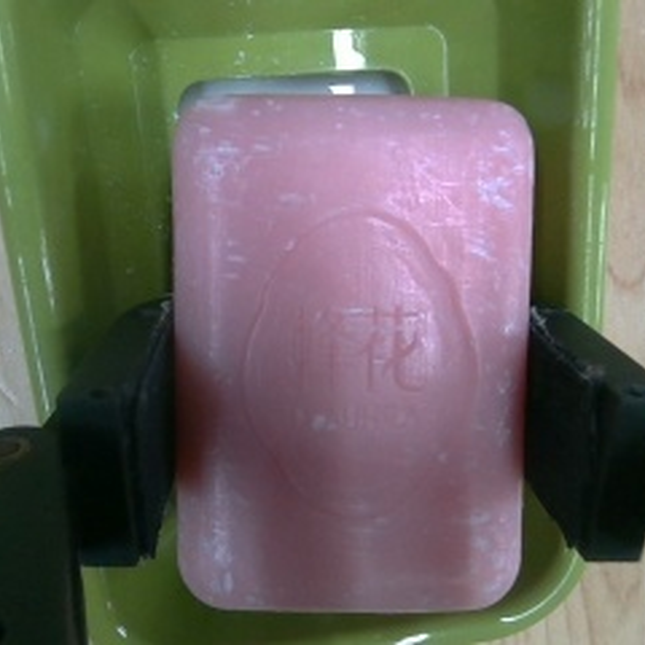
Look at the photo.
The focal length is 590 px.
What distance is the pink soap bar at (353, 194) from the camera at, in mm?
74 millimetres.
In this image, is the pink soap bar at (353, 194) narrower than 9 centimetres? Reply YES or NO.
YES.
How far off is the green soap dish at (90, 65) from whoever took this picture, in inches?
3.7 inches.
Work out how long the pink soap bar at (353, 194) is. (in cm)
7.1 centimetres.
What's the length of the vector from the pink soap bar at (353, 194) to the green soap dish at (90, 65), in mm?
53 millimetres.
